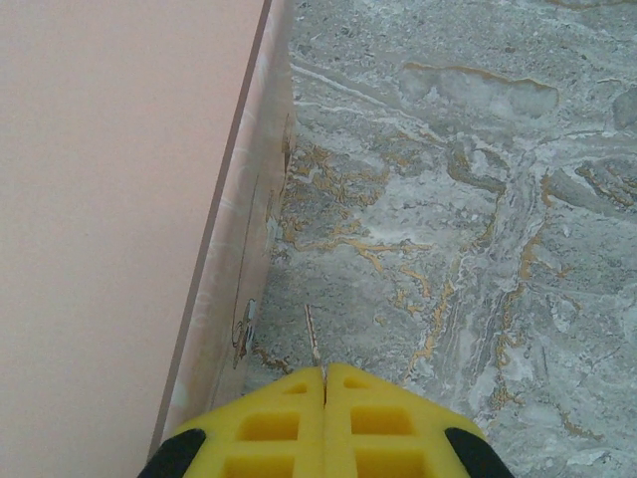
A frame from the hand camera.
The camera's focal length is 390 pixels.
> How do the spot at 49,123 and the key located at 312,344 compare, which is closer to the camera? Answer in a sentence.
In the comparison between the spot at 49,123 and the key located at 312,344, the closer to the camera is the spot at 49,123.
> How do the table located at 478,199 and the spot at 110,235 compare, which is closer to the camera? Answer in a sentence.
In the comparison between the table located at 478,199 and the spot at 110,235, the closer to the camera is the spot at 110,235.
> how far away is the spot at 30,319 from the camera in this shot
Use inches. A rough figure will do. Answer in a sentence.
The spot at 30,319 appears at a camera distance of 3 inches.
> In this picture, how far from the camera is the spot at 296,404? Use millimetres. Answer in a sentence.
The spot at 296,404 appears at a camera distance of 73 millimetres.
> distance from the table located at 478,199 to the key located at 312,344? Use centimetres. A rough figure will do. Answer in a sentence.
Measured in 3D, the distance from the table located at 478,199 to the key located at 312,344 is 9 centimetres.
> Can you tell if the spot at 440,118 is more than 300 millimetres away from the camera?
no
